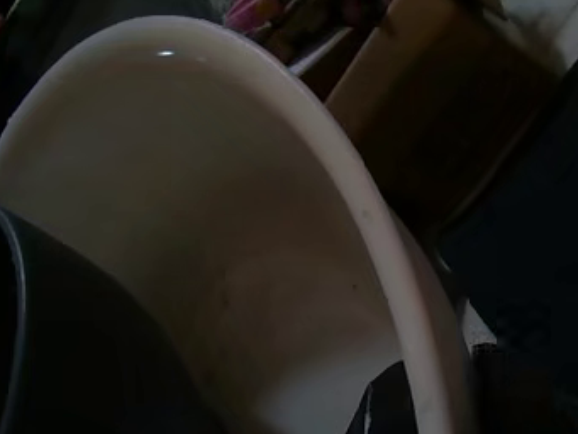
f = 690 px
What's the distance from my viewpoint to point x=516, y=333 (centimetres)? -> 99.3 centimetres.
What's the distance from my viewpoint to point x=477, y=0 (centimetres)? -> 108.4 centimetres.
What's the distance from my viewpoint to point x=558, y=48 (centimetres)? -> 117.2 centimetres.
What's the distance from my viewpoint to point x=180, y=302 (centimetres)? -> 16.6 centimetres.
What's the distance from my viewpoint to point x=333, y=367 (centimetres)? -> 13.8 centimetres.
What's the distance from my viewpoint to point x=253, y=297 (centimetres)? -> 15.4 centimetres.
